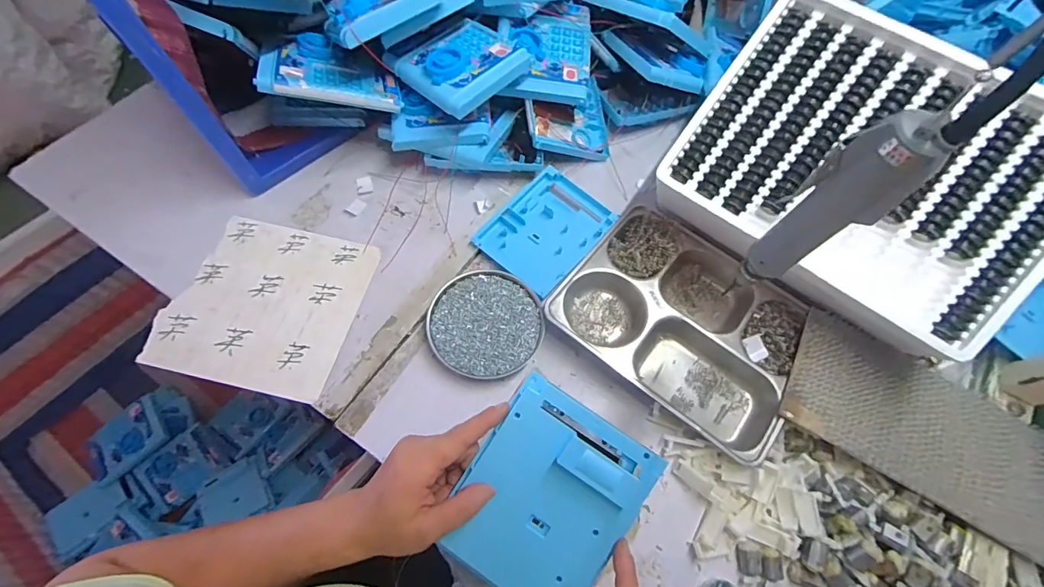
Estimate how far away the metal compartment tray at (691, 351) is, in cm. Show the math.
Edge pixels: (568, 277), (780, 431)
True size: about 31.4 cm
Size in pixels = sqrt((780 - 568)^2 + (431 - 277)^2) = 262 px
Focal length: about 450 px
Distance = focal length * true size / size in pixels = 450 * 31.4 / 262 = 53.9 cm
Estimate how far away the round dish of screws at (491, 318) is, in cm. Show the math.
Edge pixels: (424, 325), (544, 325)
True size: about 14.4 cm
Size in pixels = 544 - 424 = 120 px
Distance = focal length * true size / size in pixels = 450 * 14.4 / 120 = 54.0 cm
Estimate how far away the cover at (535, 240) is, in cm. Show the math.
Edge pixels: (577, 185), (504, 271)
True size: about 14.8 cm
Size in pixels = sqrt((577 - 504)^2 + (271 - 185)^2) = 113 px
Distance = focal length * true size / size in pixels = 450 * 14.8 / 113 = 58.9 cm
